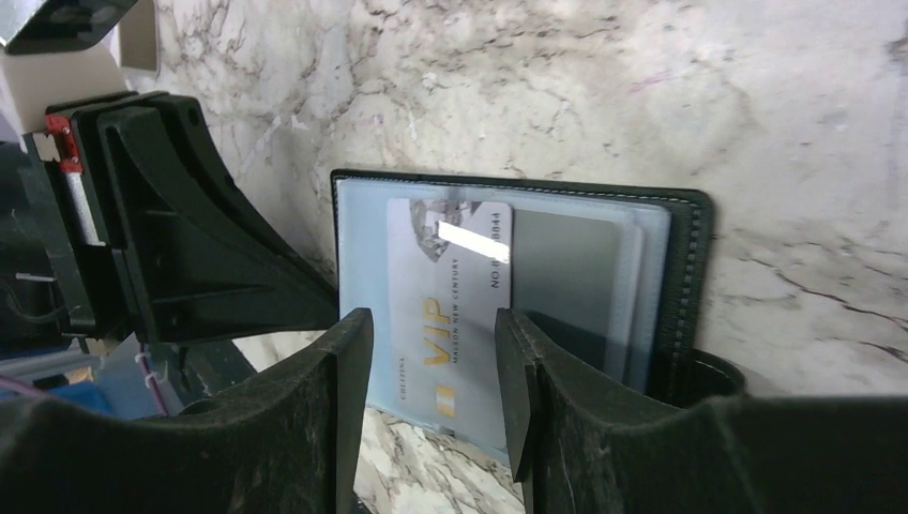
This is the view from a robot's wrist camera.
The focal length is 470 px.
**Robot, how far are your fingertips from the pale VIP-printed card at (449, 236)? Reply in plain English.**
Right now, the pale VIP-printed card at (449, 236) is 0.032 m from the gripper tips.

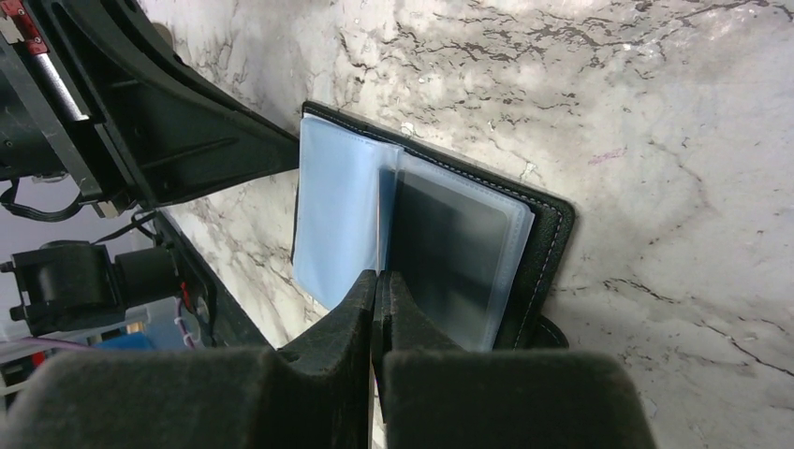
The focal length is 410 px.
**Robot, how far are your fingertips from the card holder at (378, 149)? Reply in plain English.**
Right now, the card holder at (378, 149) is 0.059 m from the gripper tips.

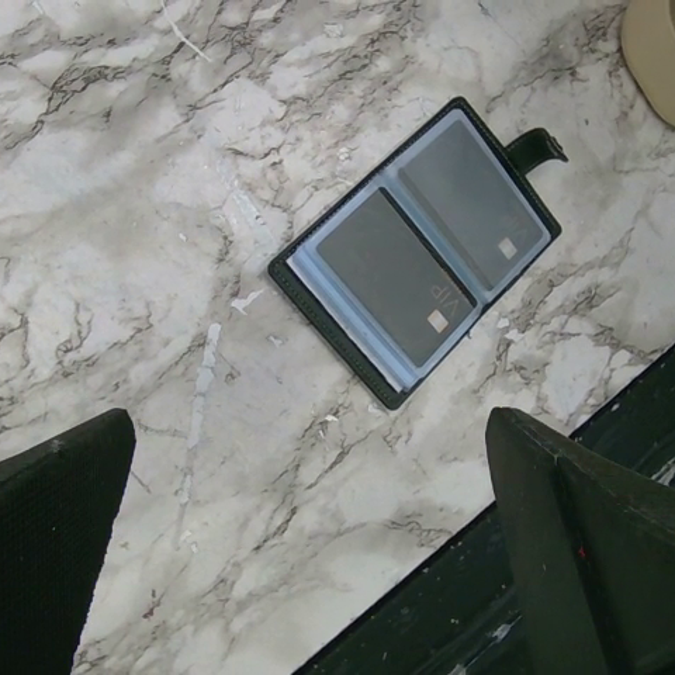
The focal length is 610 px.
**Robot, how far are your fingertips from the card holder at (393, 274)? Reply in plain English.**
Right now, the card holder at (393, 274) is 0.189 m from the gripper tips.

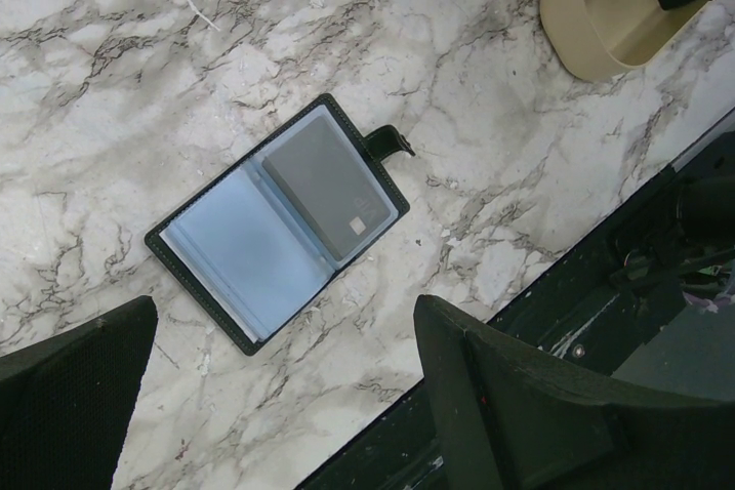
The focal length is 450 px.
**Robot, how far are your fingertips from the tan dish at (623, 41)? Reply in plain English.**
Right now, the tan dish at (623, 41) is 0.426 m from the gripper tips.

